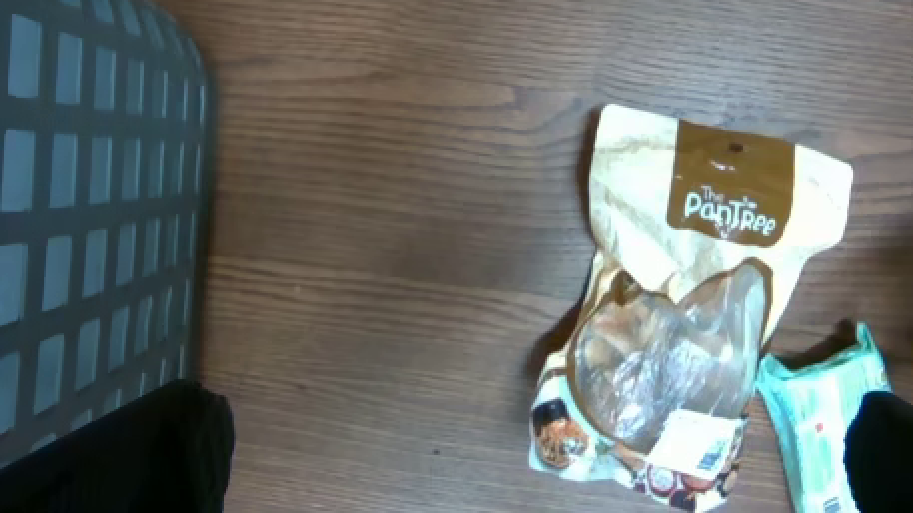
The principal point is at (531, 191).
Tell me where the packet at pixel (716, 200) is, measured from the fingertips: x, y, z in mm, camera axes x forward, y left, z up.
Answer:
253, -101, 29
How far is the barcode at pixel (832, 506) from the fingertips along the camera's axes (x forward, y left, z up)? Express x, y, z in mm as the signed offset from the fingertips to it.
Answer:
286, -180, -153
